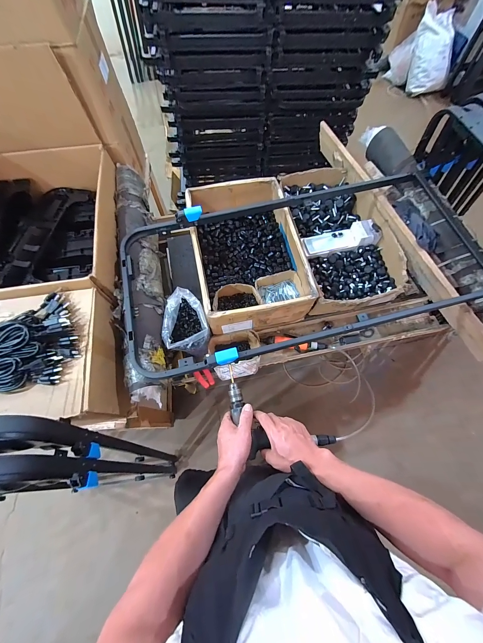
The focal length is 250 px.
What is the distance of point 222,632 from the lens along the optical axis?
0.227 meters

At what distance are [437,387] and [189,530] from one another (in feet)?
5.563

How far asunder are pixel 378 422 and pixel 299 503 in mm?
1617

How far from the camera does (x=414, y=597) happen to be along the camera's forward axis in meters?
0.226

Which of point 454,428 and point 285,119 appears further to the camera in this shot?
point 285,119

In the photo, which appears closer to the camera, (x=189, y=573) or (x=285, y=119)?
(x=189, y=573)

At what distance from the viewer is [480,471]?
4.771 ft

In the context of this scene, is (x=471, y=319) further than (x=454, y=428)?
No

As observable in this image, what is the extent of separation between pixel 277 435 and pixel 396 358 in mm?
1421

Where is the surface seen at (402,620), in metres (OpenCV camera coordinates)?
(0.134, 0.249, 0.210)

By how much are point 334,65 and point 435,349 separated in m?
1.737

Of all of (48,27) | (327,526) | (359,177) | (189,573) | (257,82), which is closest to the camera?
(327,526)

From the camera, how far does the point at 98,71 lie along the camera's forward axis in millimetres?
793

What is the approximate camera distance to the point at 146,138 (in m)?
2.312

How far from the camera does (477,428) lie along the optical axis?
1.434m

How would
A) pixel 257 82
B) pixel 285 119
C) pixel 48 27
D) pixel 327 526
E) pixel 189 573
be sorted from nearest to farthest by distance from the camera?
pixel 327 526, pixel 189 573, pixel 48 27, pixel 257 82, pixel 285 119

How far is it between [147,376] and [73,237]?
0.683 m

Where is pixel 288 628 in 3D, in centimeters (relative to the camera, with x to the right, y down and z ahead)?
(4.3, 28.3, 23.2)

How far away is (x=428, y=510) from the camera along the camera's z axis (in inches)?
14.68

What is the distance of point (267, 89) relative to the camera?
122.7 cm

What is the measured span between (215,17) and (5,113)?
0.927m

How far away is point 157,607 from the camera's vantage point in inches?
13.36

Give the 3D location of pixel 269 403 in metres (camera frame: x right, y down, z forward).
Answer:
(0.155, 0.458, 1.404)
